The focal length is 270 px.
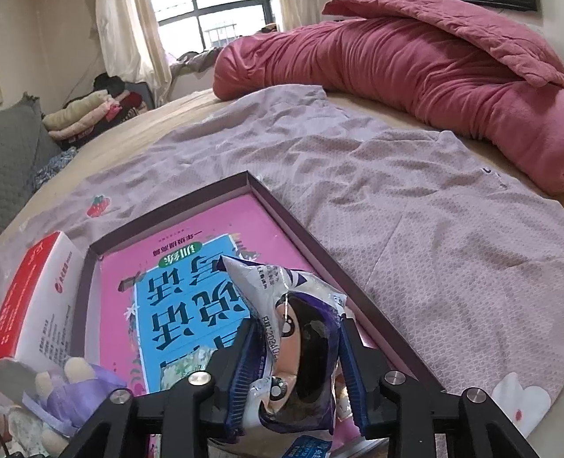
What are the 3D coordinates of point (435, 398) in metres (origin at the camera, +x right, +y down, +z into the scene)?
(0.046, 0.050, 0.060)

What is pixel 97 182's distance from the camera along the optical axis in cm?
54.2

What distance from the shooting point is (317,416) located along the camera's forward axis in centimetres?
8.8

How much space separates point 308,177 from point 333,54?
0.548 metres

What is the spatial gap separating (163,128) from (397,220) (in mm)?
903

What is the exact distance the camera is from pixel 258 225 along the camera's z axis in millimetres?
281

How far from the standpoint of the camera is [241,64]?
34.68 inches

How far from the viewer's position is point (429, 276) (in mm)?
183

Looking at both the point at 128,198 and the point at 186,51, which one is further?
the point at 186,51

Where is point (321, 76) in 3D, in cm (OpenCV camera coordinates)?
(11.1, -46.4, 72.7)

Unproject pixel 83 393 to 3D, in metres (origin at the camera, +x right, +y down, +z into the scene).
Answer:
(-0.121, 0.092, 0.107)

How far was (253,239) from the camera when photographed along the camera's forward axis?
26.6cm

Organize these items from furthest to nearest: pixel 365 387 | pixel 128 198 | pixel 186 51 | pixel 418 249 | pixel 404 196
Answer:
pixel 186 51, pixel 128 198, pixel 404 196, pixel 418 249, pixel 365 387

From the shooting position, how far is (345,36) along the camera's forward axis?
58.8cm

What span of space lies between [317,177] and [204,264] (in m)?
0.167

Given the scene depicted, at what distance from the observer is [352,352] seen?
0.084 metres

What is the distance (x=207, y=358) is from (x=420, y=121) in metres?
0.572

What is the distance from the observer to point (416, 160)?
30.7 centimetres

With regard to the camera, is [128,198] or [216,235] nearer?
[216,235]

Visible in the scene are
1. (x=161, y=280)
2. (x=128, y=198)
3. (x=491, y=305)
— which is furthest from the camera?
(x=128, y=198)

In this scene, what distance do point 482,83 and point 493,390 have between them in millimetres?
437

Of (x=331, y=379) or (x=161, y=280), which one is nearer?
(x=331, y=379)

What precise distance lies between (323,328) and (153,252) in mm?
242
